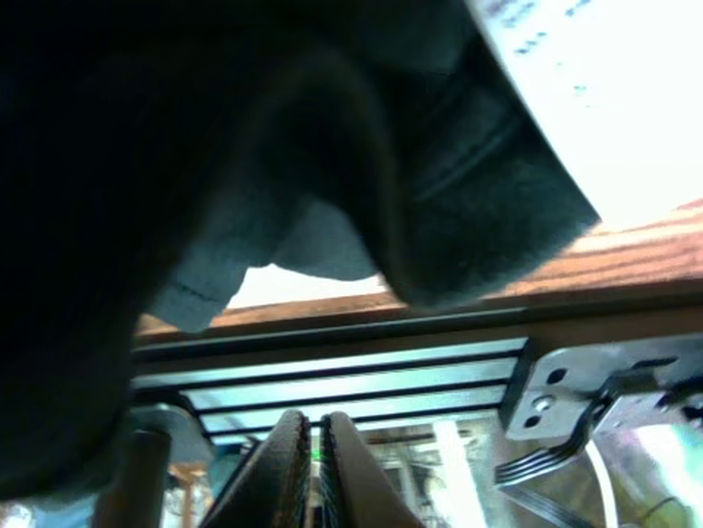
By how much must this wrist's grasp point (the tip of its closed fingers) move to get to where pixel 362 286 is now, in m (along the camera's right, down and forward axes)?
(0.011, -0.026, 0.079)

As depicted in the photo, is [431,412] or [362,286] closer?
[362,286]

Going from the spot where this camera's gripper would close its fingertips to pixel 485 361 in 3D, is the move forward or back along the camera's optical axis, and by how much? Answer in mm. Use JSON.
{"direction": "forward", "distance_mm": 101}

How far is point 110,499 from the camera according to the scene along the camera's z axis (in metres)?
0.166

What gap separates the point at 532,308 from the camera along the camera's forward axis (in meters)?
0.173

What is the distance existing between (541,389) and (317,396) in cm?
8.7

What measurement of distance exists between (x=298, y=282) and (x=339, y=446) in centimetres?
9.8

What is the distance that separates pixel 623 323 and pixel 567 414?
4.5 centimetres

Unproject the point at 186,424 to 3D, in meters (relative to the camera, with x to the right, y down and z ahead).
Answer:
(-0.067, 0.065, 0.187)

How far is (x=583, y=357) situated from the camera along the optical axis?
0.179 metres

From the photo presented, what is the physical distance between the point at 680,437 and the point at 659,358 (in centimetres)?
2.7

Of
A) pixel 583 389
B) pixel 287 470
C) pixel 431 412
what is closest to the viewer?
pixel 287 470

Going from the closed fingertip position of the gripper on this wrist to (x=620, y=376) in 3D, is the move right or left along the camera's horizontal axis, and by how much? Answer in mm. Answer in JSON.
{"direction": "right", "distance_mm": 108}

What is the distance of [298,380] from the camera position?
0.601 ft

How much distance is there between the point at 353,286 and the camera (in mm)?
173

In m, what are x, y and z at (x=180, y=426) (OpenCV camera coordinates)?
(-0.069, 0.065, 0.186)

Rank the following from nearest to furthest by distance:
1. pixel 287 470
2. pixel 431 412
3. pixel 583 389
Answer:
pixel 287 470 → pixel 583 389 → pixel 431 412

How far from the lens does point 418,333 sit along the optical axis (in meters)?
0.184

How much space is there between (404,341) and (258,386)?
2.33 inches

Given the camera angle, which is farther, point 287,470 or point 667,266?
point 667,266

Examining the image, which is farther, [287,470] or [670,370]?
[670,370]

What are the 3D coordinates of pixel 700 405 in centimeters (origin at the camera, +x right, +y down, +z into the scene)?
(11.4, 4.6, 16.5)

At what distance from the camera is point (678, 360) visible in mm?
174

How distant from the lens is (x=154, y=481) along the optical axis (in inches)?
6.87

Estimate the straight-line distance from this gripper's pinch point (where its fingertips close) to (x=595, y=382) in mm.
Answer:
138

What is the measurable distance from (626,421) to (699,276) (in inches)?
2.44

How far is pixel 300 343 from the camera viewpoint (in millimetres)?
181
